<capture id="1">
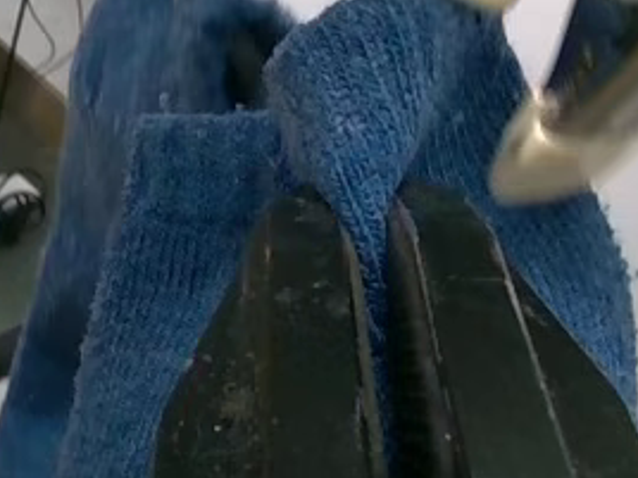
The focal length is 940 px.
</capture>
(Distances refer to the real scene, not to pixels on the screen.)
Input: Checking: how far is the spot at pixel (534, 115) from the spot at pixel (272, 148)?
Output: 3 cm.
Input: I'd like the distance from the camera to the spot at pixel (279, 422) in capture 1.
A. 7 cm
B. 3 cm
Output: A
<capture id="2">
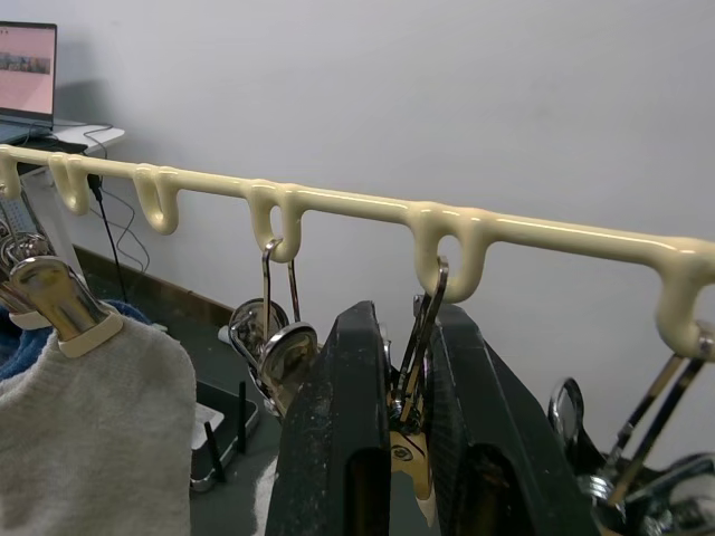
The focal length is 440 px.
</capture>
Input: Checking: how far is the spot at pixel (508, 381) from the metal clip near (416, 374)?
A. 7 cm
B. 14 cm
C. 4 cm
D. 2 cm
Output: D
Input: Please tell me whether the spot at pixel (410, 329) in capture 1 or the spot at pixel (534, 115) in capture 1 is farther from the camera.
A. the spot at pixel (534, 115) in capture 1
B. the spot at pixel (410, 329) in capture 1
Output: A
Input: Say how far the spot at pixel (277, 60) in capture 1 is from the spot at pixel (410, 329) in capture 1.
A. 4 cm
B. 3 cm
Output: A
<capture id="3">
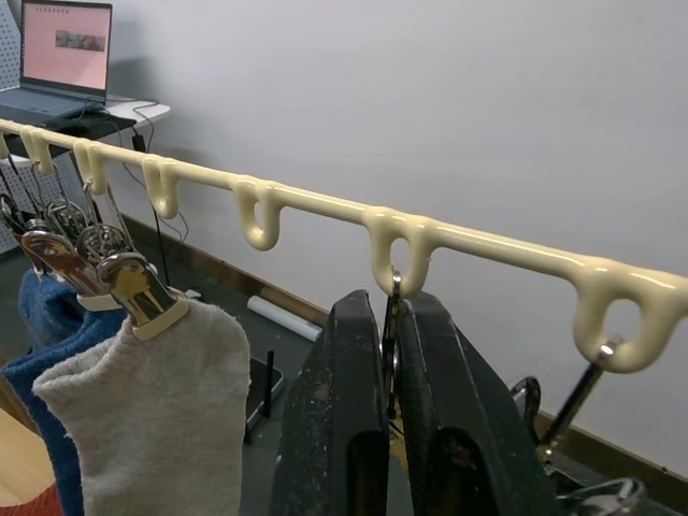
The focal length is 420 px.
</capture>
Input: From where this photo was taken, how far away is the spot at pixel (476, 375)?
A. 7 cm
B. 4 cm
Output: A
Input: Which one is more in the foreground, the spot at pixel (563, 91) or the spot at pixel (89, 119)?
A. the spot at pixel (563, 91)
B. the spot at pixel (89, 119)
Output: A
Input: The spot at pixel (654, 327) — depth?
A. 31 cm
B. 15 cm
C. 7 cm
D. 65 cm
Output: C
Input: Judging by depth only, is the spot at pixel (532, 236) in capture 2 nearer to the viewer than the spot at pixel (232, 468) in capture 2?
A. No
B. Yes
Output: B
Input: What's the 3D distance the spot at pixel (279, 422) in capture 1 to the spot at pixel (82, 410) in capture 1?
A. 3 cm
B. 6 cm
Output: B
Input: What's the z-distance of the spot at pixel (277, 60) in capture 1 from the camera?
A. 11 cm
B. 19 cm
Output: A
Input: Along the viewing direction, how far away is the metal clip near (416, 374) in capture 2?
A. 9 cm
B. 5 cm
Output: A
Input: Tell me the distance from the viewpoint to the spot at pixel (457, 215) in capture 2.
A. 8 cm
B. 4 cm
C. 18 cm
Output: A
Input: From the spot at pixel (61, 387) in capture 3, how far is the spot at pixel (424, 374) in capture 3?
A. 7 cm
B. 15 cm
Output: B
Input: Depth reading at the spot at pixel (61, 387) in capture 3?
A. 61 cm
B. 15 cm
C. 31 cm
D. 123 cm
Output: B
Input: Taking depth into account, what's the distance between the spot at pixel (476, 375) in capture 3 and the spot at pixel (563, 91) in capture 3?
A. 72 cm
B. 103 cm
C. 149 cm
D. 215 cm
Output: A
